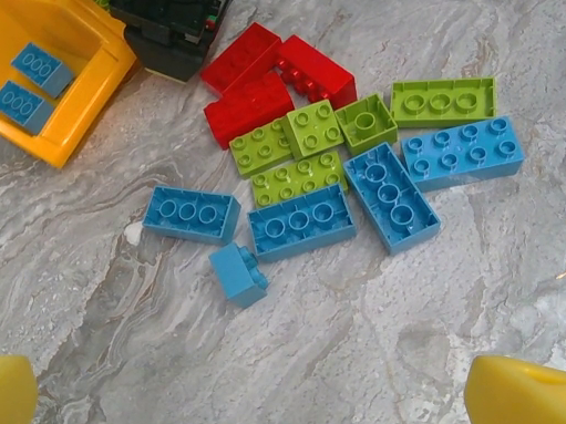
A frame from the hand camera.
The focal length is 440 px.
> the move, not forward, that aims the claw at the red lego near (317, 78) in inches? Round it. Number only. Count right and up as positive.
[+2, +1]
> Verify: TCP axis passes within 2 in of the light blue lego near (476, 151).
No
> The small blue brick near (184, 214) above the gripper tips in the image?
Yes
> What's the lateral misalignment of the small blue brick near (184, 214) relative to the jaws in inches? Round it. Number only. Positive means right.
-2
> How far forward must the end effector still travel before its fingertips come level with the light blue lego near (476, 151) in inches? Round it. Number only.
7
